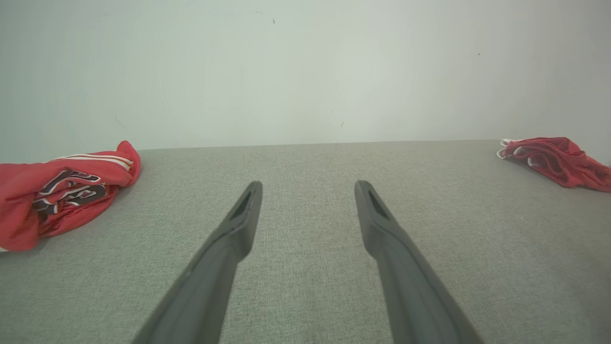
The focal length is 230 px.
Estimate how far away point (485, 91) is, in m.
0.668
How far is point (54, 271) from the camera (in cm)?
21.0
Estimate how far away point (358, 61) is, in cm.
58.3
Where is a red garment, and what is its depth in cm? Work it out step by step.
Position in the image: (58, 192)
Endpoints: (61, 157), (74, 228)
Apparent size = sqrt((74 - 61)^2 + (228 - 157)^2) = 72 px
True size ≈ 8.2 cm
Distance = focal length * true size / apparent size = 230 * 8.2 / 72 = 26.2 cm
